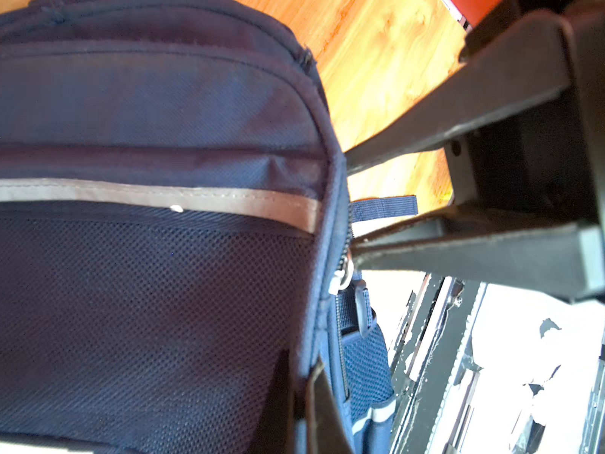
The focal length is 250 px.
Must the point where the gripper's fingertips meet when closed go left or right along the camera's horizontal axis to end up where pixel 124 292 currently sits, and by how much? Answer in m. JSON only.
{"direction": "left", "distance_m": 0.065}

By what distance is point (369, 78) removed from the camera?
0.325 metres

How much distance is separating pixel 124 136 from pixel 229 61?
0.047 meters

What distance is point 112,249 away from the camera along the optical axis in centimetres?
9.5

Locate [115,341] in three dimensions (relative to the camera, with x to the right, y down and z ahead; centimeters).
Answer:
(-7.0, 4.0, 9.6)

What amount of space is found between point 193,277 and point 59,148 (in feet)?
0.225

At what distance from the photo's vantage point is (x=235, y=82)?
0.088 meters

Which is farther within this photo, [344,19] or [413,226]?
[344,19]

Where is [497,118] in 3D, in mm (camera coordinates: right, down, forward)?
(55, -29, 71)

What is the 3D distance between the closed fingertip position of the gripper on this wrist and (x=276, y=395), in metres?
0.024

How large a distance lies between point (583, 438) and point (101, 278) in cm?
83.6

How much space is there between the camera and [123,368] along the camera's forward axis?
0.095 meters

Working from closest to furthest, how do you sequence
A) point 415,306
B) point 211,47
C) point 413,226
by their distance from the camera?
point 211,47, point 413,226, point 415,306

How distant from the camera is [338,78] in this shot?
0.307 metres

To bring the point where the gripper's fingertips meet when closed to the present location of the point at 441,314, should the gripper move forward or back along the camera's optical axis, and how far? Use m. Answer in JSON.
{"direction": "forward", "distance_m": 0.275}

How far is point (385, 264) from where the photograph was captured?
0.092 metres

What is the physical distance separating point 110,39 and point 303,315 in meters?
0.129

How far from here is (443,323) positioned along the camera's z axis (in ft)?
1.223

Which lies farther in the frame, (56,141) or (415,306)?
(415,306)

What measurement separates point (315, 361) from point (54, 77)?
135 millimetres

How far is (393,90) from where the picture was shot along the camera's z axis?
0.339 meters

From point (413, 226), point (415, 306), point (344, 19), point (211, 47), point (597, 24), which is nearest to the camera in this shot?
point (597, 24)

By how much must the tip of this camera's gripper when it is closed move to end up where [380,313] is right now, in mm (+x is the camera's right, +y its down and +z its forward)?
(103, 54, 234)

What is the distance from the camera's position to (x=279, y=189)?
0.086 m

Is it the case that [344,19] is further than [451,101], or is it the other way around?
[344,19]

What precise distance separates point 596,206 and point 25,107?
192mm

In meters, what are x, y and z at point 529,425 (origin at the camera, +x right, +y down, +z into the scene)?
(0.386, 0.316, 0.450)
